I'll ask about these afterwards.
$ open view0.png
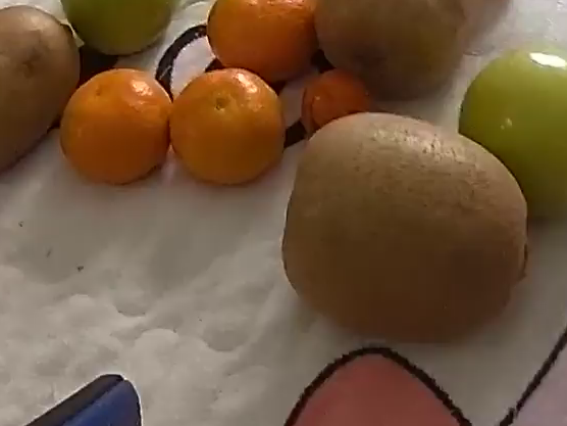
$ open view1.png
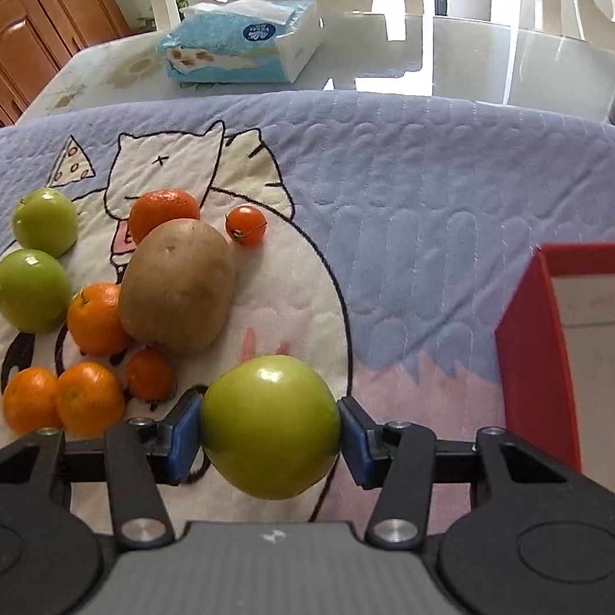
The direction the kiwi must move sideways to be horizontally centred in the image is right.
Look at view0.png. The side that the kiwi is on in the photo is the right.
